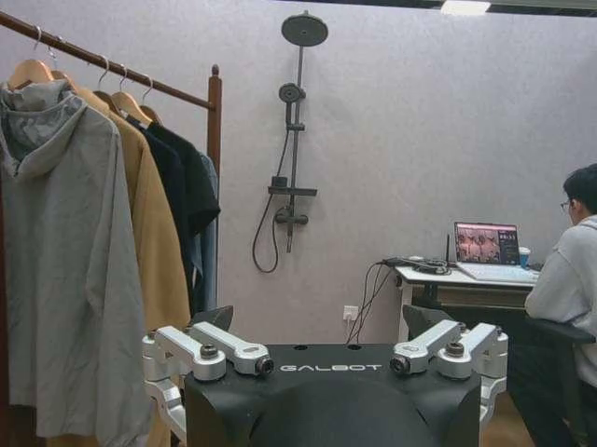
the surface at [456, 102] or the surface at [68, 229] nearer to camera The surface at [68, 229].
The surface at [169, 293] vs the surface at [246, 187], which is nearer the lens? The surface at [169, 293].
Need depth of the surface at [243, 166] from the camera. 7.1 feet.
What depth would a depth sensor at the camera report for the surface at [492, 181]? 7.1 feet.
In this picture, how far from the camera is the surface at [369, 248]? 7.3 feet.
